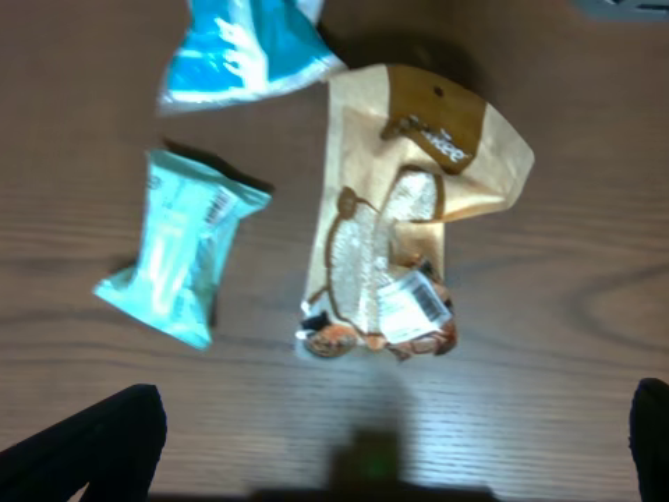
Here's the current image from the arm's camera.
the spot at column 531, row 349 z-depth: 13 inches
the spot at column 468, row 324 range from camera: 13 inches
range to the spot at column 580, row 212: 12 inches
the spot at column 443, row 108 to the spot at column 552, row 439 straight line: 10 inches
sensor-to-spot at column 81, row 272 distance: 14 inches
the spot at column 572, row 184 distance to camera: 12 inches
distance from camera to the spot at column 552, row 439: 13 inches
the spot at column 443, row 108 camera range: 11 inches
